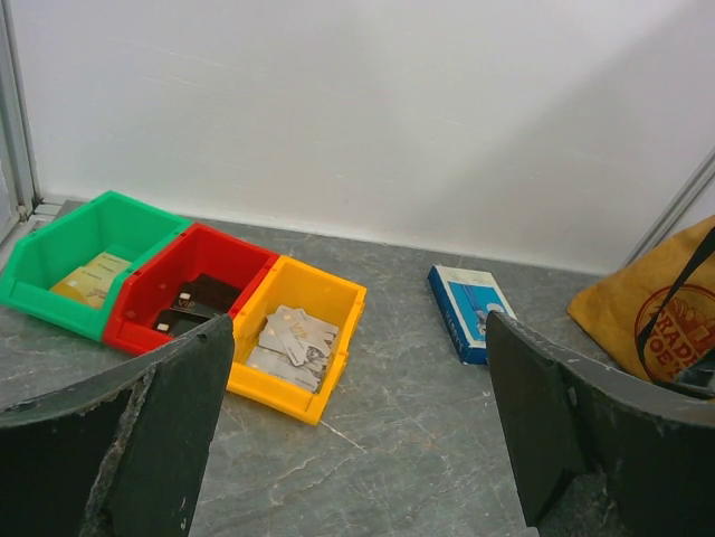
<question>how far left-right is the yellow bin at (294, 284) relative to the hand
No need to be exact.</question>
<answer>Left by 3 in</answer>
